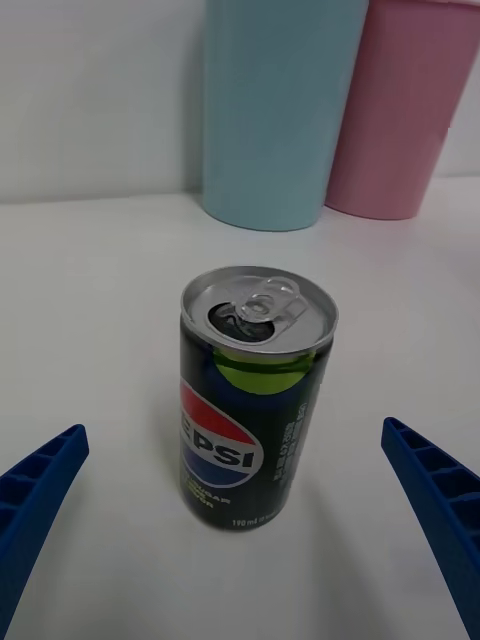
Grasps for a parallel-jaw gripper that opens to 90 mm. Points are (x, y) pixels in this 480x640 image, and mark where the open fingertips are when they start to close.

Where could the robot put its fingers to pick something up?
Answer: [[153, 356], [352, 381]]

